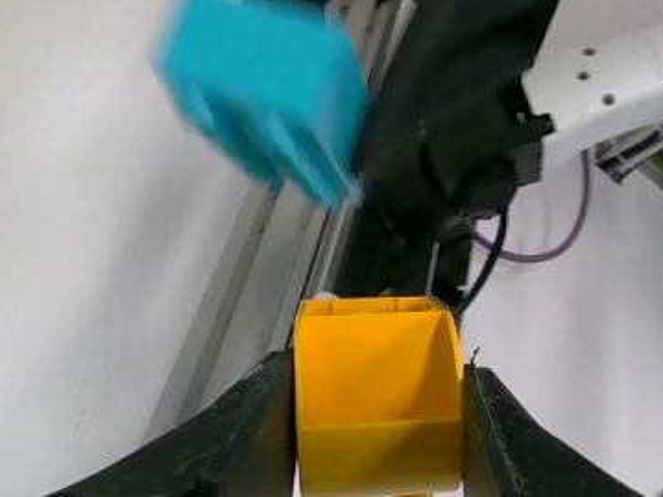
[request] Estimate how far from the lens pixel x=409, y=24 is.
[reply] Its depth is about 6.4 inches.
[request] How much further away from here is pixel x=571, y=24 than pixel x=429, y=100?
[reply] 21.0 inches farther.
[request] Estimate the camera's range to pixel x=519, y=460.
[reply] About 3.5 inches.
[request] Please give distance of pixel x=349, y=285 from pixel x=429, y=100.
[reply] My estimate is 12.6 inches.
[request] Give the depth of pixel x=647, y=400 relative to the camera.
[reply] 25.7 inches, roughly.
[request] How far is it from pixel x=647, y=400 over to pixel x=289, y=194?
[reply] Approximately 15.5 inches.
